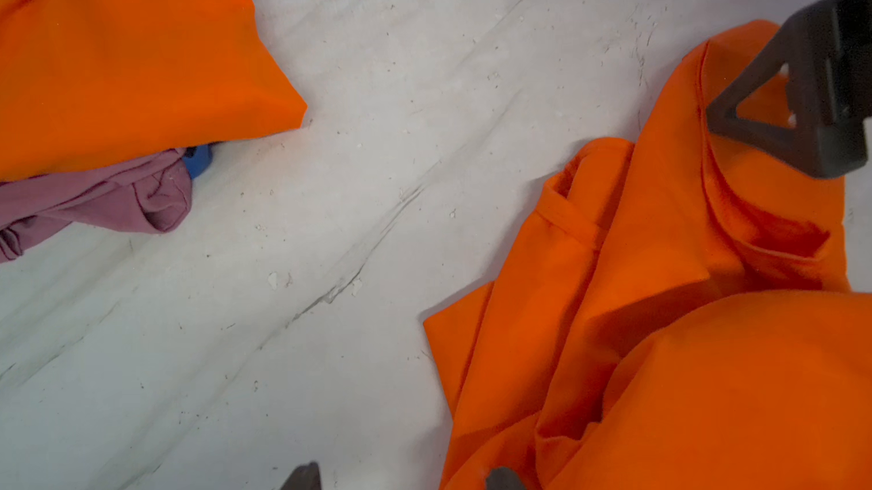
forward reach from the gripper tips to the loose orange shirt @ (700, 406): 5cm
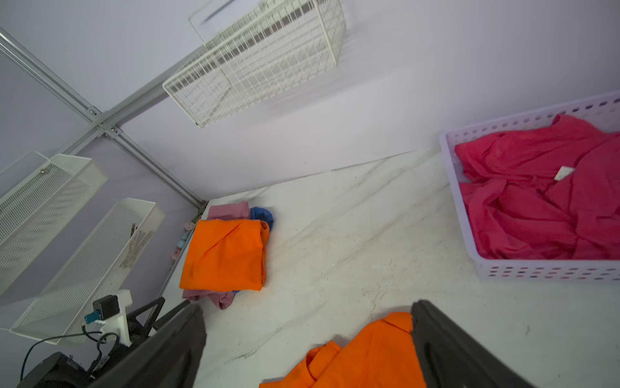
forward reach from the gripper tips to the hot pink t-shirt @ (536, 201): 22cm
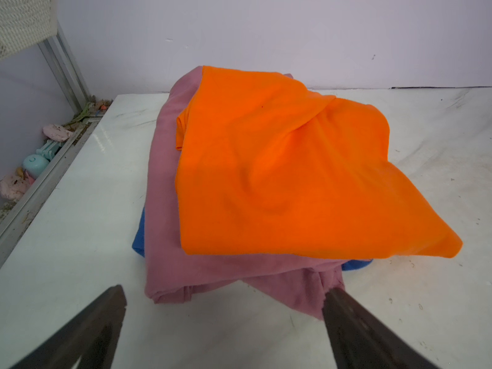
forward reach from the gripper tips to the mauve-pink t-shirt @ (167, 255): 4cm
